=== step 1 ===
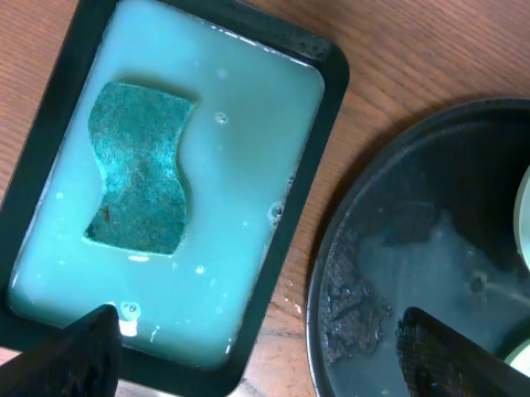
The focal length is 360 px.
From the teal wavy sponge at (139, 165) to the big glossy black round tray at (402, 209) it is 21.4 centimetres.
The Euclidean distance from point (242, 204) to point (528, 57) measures 29.5 centimetres.
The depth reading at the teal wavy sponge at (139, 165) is 24.8 centimetres.
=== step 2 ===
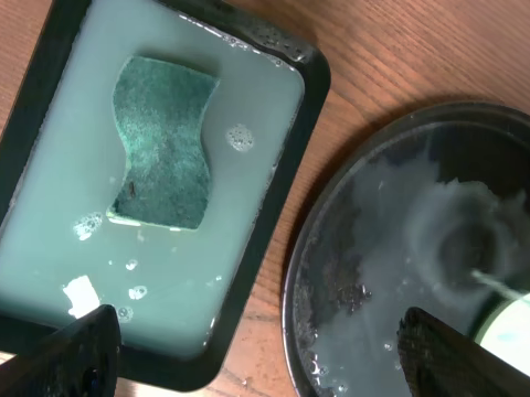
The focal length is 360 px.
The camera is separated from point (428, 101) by 33.4 centimetres.
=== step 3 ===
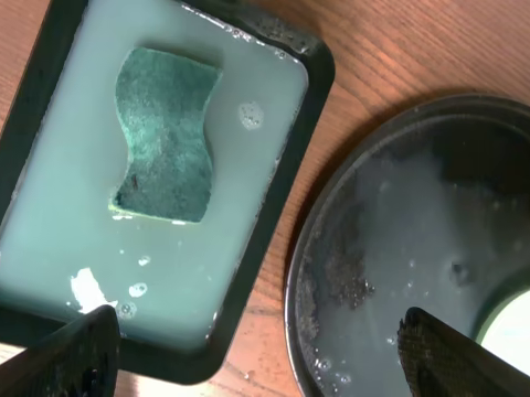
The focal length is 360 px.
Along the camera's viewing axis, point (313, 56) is 27.0 centimetres out.
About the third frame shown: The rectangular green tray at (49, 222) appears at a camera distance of 25.6 centimetres.
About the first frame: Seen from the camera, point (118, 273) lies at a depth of 26.9 centimetres.
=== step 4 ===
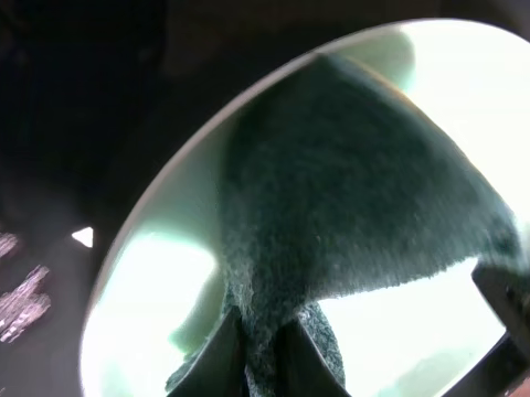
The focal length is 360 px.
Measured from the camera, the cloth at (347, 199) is 10.1 centimetres away.
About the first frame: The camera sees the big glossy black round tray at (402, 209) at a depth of 30.5 centimetres.
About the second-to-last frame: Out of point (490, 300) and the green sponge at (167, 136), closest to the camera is the green sponge at (167, 136).
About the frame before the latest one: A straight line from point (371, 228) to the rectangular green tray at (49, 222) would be 26.1 centimetres long.
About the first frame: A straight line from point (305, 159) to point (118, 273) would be 16.9 centimetres long.
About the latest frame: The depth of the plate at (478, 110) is 13.6 centimetres.
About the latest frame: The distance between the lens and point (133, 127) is 9.0 centimetres.
